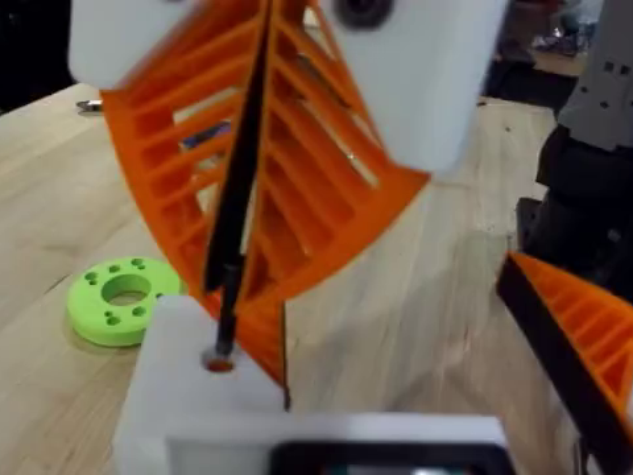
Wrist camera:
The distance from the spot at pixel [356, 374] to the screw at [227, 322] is 24.3 cm.
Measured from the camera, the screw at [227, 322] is 13.4 cm away.
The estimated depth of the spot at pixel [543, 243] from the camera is 47.3 cm.
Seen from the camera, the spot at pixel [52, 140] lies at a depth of 61.1 cm.
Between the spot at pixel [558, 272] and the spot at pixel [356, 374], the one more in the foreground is the spot at pixel [558, 272].
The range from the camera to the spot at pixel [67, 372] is 32.5 cm.
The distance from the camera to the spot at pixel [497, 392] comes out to 36.2 cm.
